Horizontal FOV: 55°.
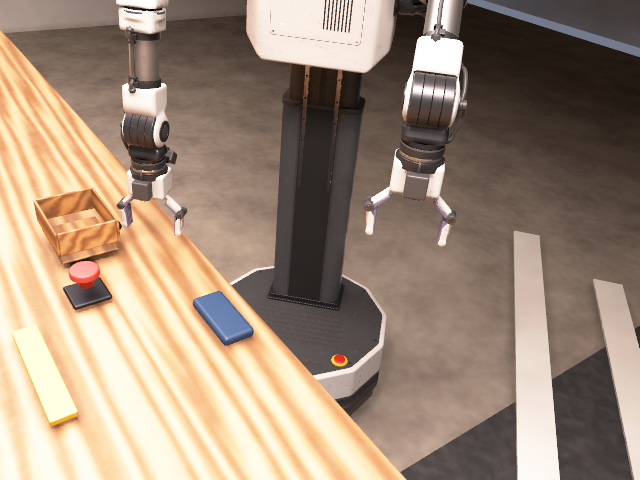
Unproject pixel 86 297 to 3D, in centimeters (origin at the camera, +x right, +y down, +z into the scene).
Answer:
(-41.9, 10.3, 110.2)

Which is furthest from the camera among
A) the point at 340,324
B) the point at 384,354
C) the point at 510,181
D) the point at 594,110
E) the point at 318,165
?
the point at 594,110

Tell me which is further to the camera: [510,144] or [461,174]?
[510,144]

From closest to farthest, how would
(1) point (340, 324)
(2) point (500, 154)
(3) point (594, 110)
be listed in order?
(1) point (340, 324) < (2) point (500, 154) < (3) point (594, 110)

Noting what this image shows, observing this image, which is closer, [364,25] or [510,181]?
[364,25]

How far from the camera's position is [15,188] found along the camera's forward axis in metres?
1.43

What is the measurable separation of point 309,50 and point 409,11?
0.756 feet

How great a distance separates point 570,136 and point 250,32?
10.860 ft

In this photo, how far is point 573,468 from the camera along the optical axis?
5.999 ft

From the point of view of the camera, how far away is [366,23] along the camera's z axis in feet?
4.30

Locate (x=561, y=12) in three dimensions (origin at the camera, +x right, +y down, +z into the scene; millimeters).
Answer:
(2750, -2591, 6992)

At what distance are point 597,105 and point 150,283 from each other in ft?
14.60

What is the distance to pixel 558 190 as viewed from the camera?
11.236 ft

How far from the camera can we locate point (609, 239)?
3018mm

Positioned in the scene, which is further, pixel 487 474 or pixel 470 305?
pixel 470 305

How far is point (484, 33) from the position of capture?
634.1 centimetres

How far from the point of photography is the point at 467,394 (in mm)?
2068

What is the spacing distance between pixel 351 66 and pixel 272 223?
1.57 meters

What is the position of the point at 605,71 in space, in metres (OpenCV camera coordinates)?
(2.572, -1.518, 5.531)

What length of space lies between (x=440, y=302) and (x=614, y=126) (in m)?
2.69

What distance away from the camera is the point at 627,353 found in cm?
226.8

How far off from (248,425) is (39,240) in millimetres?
647

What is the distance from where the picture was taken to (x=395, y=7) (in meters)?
1.29
